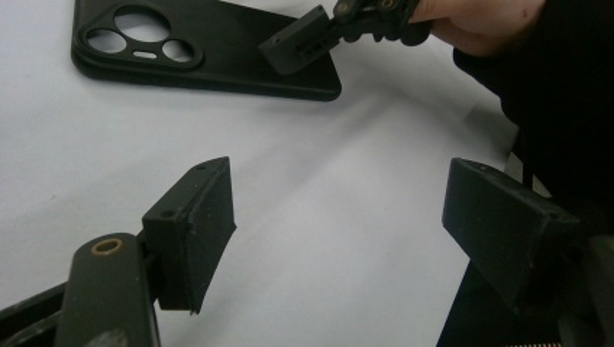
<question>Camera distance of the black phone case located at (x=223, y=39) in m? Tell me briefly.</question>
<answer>About 0.205 meters from the camera.</answer>
